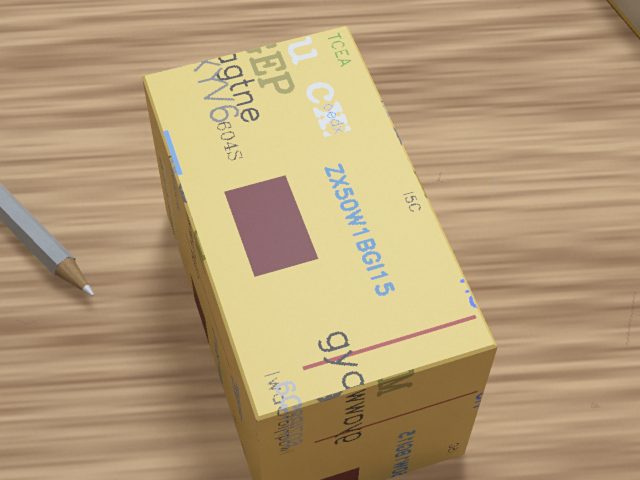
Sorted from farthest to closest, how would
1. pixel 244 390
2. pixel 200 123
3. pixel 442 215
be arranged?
1. pixel 442 215
2. pixel 200 123
3. pixel 244 390

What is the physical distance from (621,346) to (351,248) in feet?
0.388

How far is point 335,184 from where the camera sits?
324mm

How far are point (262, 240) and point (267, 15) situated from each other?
0.554 ft

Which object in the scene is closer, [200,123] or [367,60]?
[200,123]

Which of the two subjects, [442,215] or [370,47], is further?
[370,47]

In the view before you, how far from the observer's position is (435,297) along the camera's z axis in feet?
1.001

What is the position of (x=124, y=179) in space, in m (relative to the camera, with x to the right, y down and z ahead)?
(-0.070, -0.022, 0.415)

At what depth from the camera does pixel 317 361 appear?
0.967ft

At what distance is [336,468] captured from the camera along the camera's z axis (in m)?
0.333

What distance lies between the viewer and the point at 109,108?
1.417 ft

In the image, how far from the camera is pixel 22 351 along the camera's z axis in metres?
0.378

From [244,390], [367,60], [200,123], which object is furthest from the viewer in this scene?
[367,60]

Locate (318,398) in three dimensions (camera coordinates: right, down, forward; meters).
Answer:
(0.000, 0.039, 0.289)

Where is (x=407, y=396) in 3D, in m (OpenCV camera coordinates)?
(0.023, 0.041, 0.306)

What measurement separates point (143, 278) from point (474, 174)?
0.405ft

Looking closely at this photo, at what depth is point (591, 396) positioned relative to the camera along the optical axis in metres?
0.372

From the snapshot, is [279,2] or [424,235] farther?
[279,2]

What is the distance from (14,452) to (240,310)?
0.343 ft

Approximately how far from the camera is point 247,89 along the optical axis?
1.121 feet

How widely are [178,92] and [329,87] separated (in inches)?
1.75

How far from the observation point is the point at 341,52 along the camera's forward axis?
350 millimetres

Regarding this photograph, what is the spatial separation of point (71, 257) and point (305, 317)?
4.69 inches
